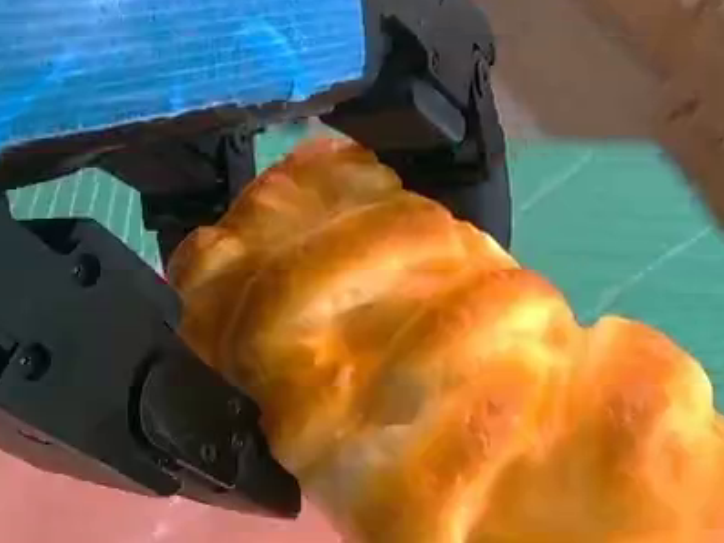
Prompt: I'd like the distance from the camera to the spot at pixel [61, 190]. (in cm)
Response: 38.7cm, roughly.

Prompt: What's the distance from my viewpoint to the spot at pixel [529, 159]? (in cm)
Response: Close to 47.0cm.

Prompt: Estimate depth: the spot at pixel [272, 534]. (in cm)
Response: Looks like 26.2cm.

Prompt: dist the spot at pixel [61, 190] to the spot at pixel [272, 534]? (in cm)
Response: Looks like 22.8cm.

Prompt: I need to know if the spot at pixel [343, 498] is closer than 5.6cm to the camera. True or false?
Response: False

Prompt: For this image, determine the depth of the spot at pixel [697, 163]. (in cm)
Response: Around 162.5cm.

